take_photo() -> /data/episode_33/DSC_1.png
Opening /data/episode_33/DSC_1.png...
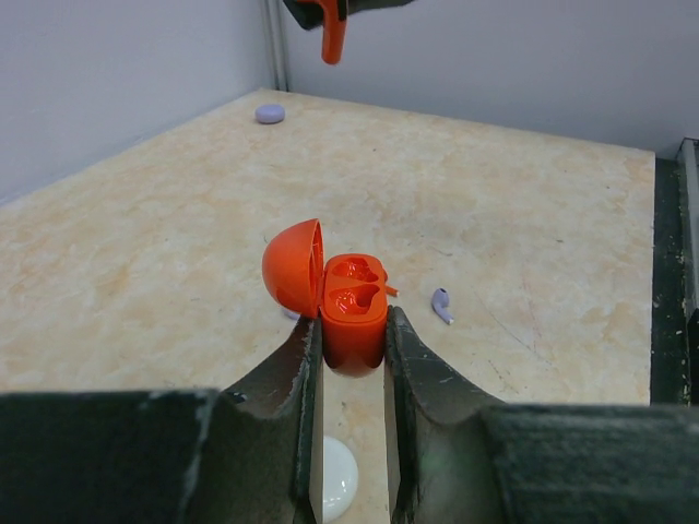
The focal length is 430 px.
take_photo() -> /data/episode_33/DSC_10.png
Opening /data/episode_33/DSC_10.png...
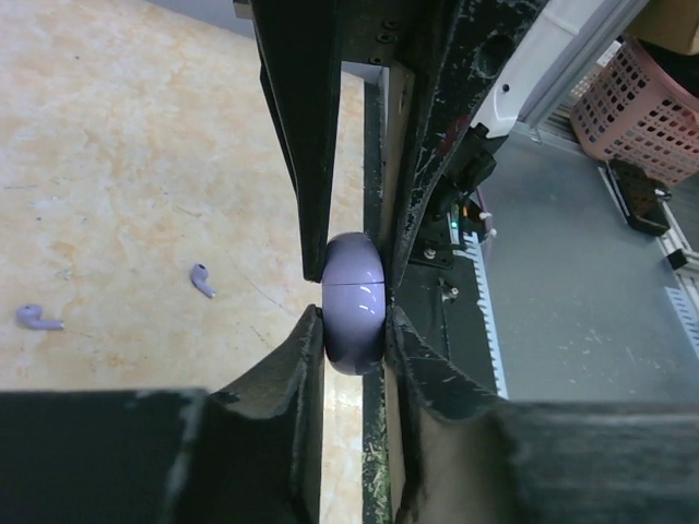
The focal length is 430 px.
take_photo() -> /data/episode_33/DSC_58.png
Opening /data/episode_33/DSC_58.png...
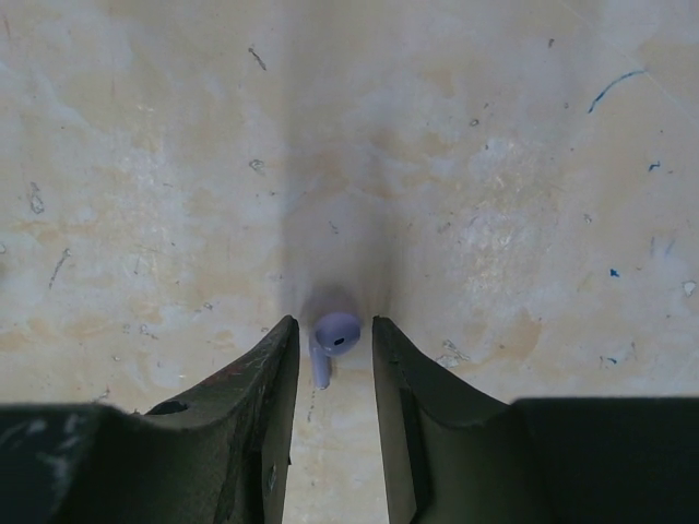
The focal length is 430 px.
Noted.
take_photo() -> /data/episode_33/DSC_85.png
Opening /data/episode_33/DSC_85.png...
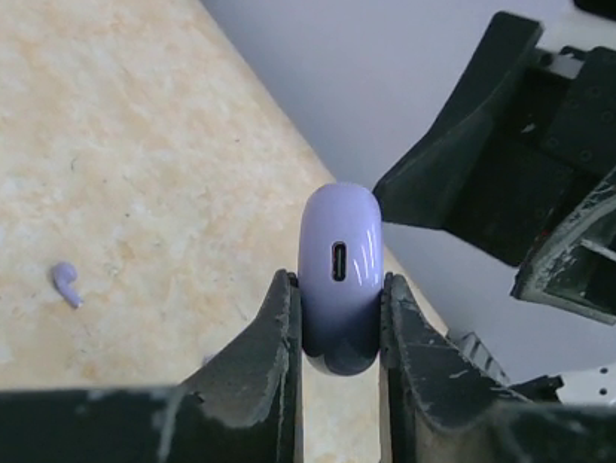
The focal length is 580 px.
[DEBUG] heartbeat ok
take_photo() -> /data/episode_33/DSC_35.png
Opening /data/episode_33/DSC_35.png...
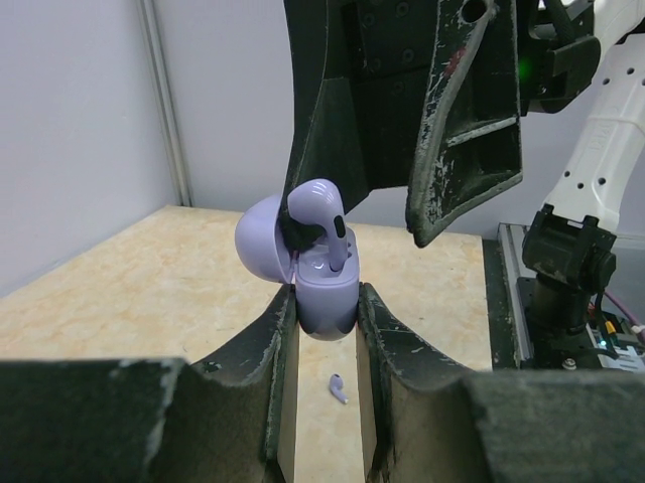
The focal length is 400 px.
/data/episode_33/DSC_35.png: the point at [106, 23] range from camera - 714 mm
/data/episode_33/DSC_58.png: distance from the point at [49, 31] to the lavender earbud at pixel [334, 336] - 128 mm
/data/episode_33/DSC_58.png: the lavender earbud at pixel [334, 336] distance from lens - 146 mm
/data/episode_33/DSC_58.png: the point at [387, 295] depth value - 149 mm
